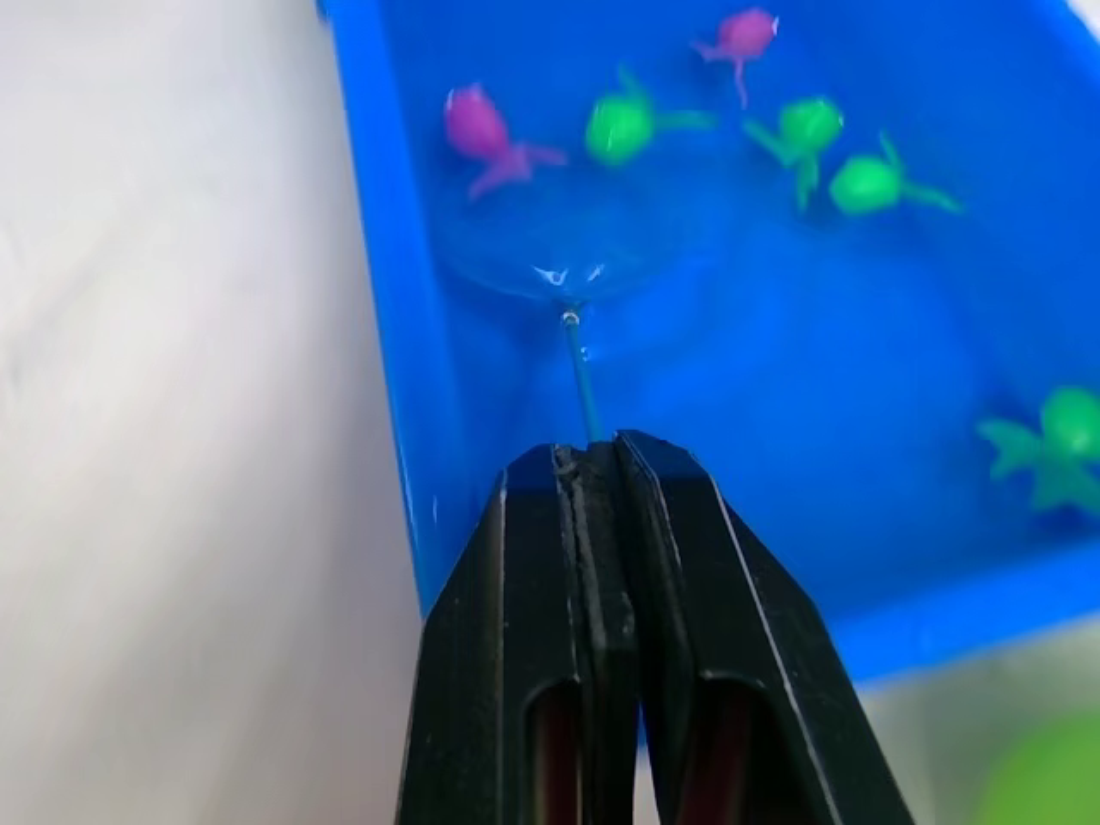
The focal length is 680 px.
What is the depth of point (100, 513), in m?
0.166
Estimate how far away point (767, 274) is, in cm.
19.3
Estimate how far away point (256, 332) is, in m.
0.192
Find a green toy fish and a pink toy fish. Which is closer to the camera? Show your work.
Green toy fish: pixel (1059, 454), depth ≈ 16.2 cm
Pink toy fish: pixel (475, 124), depth ≈ 18.7 cm
Compare the depths: 16.2 < 18.7
Closer: green toy fish
